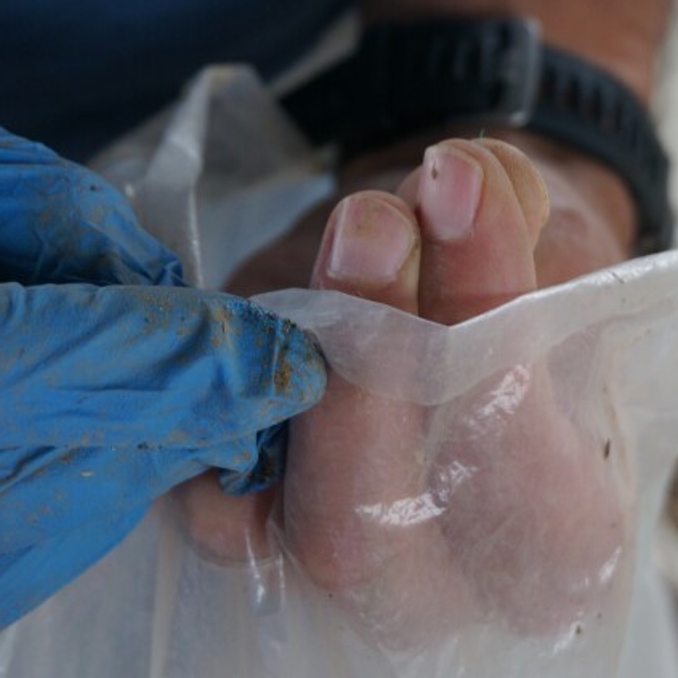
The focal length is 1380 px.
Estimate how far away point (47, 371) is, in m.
0.162
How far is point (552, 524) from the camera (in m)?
0.187
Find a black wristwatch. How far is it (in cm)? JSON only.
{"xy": [484, 98], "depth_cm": 24.7}
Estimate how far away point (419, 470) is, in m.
0.185
